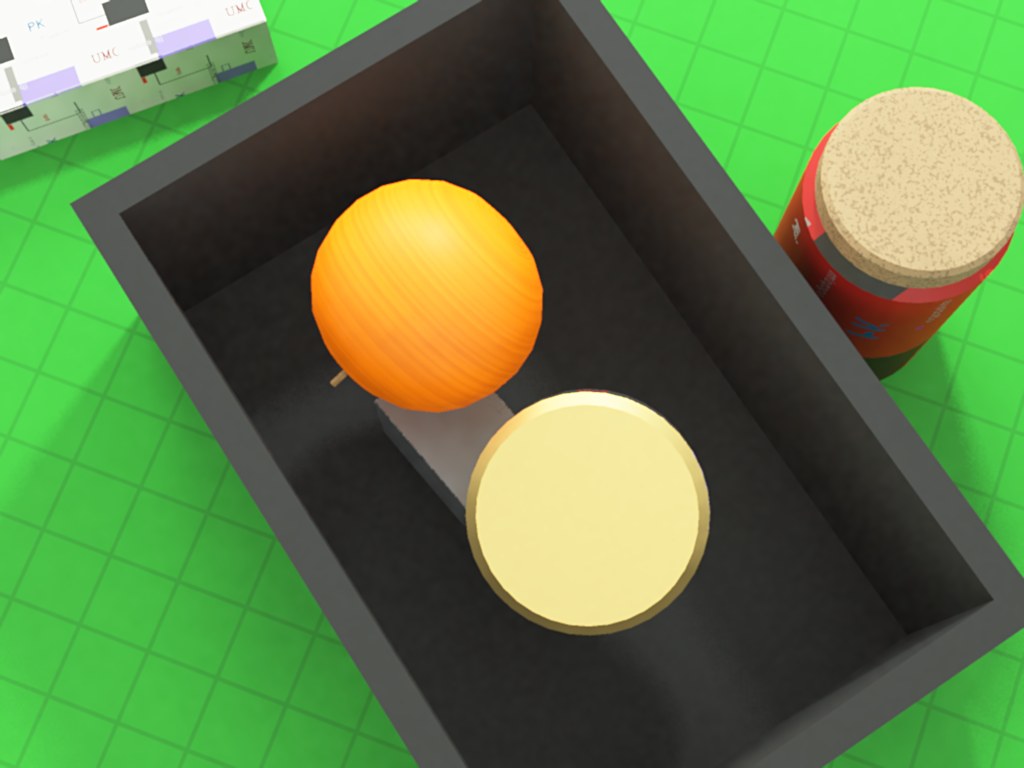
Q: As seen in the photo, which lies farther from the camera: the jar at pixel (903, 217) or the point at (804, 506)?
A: the point at (804, 506)
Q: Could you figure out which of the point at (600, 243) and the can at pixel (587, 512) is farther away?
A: the point at (600, 243)
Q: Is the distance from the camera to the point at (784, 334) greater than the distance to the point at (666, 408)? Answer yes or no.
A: no
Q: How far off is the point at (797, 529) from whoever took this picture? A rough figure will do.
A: 0.65m
